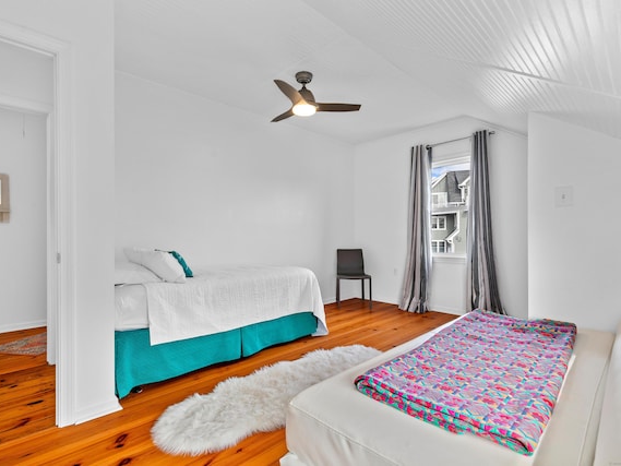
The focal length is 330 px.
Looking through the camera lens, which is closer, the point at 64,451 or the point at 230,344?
the point at 64,451

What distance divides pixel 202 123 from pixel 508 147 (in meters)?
3.68

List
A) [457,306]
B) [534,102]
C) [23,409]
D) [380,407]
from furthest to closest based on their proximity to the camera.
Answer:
[457,306], [534,102], [23,409], [380,407]

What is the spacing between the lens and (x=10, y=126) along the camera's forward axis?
3.51 m

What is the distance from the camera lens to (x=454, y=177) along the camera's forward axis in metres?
4.79

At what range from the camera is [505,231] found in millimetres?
4134

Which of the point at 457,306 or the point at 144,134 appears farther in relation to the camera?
the point at 457,306

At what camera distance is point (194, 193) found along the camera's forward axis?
370cm

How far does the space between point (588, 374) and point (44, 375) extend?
3.40m

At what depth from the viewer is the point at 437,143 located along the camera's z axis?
185 inches

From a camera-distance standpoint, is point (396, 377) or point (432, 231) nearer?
point (396, 377)

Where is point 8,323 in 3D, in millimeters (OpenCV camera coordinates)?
(-3352, 1002, 3512)

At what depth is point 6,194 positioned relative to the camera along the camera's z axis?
3.52 m

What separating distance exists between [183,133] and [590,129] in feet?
11.9

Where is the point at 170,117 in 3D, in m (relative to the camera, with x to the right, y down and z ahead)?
(-1.52, -1.26, 3.51)

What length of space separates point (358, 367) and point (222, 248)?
2769 mm

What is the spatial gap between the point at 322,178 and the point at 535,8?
4.03m

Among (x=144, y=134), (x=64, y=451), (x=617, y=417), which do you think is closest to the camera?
(x=617, y=417)

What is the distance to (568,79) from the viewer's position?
1711mm

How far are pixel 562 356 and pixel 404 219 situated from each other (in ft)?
11.7

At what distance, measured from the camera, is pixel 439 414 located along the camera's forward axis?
3.52ft

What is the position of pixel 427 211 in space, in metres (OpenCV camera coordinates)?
(1.64, -0.31, 4.71)

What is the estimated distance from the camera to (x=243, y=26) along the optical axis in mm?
2463
